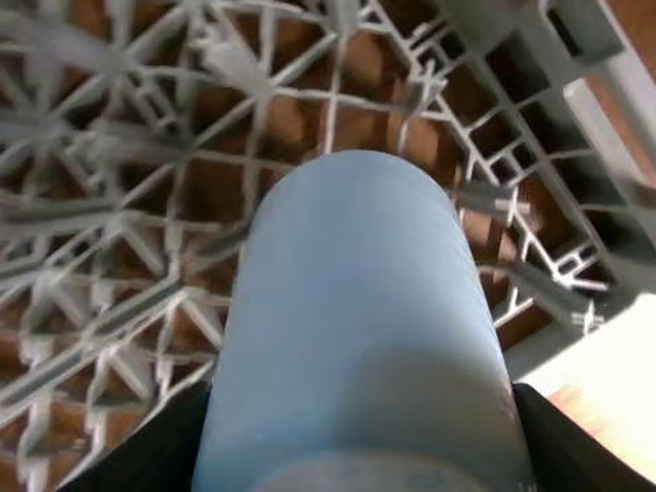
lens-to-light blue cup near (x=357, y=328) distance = 7.9 centimetres.
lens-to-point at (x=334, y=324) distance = 8.0 centimetres.
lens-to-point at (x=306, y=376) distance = 7.3 centimetres.
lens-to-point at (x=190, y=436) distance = 8.1 centimetres.
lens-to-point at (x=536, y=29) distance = 17.0 centimetres.
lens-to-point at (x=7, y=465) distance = 28.5 centimetres.
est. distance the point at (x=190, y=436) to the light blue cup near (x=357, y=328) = 3.5 centimetres.
